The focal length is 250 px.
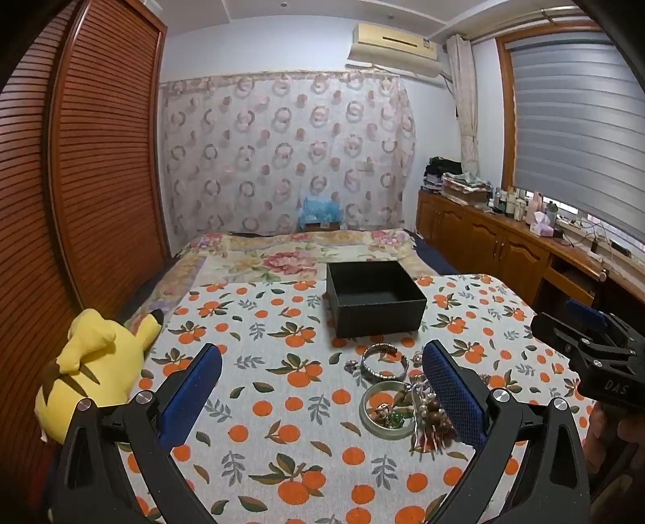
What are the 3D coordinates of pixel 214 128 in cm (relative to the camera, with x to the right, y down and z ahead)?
(-92.9, -125.4, 171.8)

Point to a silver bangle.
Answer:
(383, 362)

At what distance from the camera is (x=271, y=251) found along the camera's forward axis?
136.6 cm

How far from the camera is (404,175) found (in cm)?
212.1

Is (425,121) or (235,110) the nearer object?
(235,110)

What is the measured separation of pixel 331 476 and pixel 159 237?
135.0 centimetres

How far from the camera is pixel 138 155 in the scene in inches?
32.73

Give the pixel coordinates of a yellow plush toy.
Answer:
[89, 367]

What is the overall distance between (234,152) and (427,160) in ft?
5.954

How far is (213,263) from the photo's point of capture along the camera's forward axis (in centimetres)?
117.7

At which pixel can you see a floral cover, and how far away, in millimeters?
[298, 250], 1383 millimeters

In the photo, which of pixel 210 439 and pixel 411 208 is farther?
pixel 411 208

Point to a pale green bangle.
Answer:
(385,407)

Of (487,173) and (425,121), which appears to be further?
(425,121)

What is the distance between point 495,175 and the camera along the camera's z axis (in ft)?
5.352

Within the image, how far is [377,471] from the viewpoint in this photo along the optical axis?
0.557ft

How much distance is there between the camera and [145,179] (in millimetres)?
930

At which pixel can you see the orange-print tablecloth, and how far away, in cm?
(282, 387), 26.3 cm

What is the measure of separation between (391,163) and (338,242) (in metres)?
1.146

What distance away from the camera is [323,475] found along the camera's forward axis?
16.9cm

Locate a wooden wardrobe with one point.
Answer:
(81, 181)

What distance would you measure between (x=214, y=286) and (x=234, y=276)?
2.173ft

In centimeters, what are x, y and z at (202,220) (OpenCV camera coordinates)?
(-110.4, -49.3, 205.7)
